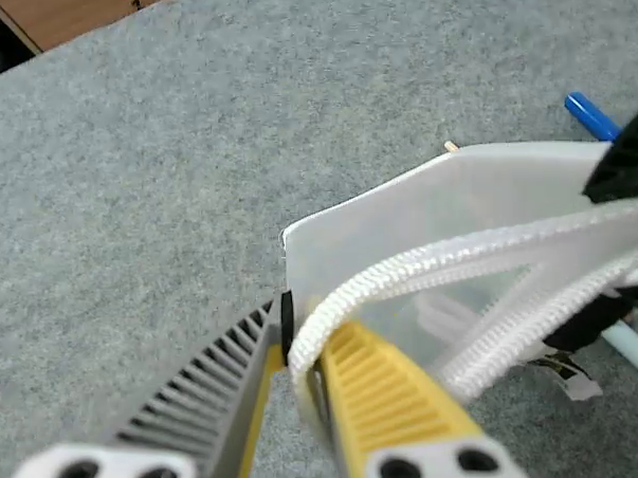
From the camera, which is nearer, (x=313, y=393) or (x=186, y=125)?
(x=313, y=393)

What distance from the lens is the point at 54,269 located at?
339 millimetres

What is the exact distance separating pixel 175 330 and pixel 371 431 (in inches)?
9.26

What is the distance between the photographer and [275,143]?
1.125ft

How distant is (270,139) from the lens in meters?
0.346

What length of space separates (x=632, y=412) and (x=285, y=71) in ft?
1.020

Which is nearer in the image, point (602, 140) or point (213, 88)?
point (602, 140)

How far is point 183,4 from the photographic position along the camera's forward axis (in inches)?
17.09

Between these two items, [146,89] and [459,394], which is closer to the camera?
[459,394]

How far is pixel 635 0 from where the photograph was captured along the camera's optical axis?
32.3cm

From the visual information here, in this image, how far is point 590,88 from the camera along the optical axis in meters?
0.303

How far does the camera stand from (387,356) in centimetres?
10.3

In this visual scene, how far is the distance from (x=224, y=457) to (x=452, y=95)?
0.298 m

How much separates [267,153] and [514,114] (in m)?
0.167

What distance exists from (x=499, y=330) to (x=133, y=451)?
0.249ft

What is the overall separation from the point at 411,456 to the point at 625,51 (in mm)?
337

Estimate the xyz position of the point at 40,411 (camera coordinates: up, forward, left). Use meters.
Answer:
(-0.105, 0.293, 0.169)

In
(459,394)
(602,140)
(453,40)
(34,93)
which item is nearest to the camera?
(459,394)

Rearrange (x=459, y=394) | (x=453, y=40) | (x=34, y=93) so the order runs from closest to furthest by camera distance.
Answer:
(x=459, y=394), (x=453, y=40), (x=34, y=93)

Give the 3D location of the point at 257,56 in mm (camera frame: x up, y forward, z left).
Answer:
(147, 384, 49)

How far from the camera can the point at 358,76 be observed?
0.351 metres

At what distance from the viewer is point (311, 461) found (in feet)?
0.811

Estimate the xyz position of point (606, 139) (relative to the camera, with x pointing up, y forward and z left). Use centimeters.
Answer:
(5.9, 28.2, -17.0)
